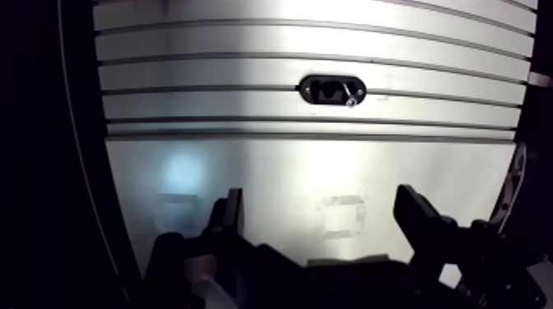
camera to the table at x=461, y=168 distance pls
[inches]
20.8in.
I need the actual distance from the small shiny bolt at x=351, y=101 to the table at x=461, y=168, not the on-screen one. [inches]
11.0in.
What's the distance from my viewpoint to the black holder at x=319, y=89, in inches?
18.0in.
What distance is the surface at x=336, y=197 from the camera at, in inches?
21.7in.
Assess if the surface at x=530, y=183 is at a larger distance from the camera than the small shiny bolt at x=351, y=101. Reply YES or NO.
YES.
